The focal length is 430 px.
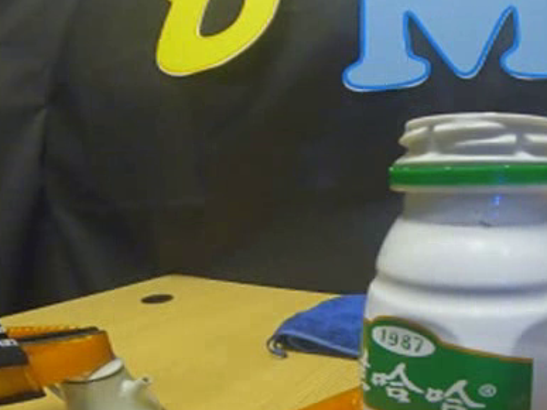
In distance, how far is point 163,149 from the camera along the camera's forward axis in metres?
0.808

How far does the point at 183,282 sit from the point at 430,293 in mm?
762

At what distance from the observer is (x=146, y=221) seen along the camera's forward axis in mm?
829

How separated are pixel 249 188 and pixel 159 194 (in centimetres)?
22.6

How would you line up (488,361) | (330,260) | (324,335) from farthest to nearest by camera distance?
(330,260) > (324,335) > (488,361)

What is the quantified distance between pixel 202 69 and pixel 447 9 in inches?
17.66

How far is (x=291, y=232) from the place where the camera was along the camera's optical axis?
666mm

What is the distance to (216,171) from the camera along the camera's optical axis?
750mm

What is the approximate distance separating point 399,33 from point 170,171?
499 millimetres

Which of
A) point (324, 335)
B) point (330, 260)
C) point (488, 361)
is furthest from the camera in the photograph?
point (330, 260)

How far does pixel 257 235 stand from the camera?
2.333 ft

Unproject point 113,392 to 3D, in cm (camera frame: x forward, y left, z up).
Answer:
(24.4, 12.6, -12.9)

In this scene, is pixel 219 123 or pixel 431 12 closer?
pixel 431 12

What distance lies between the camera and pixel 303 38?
2.023 feet

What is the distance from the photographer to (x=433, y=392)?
73 mm

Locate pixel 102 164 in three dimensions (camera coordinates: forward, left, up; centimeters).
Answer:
(81.2, 37.4, 9.9)

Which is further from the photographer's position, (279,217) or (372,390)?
(279,217)

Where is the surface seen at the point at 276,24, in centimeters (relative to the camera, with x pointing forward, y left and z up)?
(64.5, 2.7, 33.1)

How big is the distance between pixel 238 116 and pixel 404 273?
658 mm

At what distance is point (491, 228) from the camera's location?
2.93 inches

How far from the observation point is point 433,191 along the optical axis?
3.20 inches

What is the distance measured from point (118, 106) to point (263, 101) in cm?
34.5

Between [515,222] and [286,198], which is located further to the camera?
[286,198]
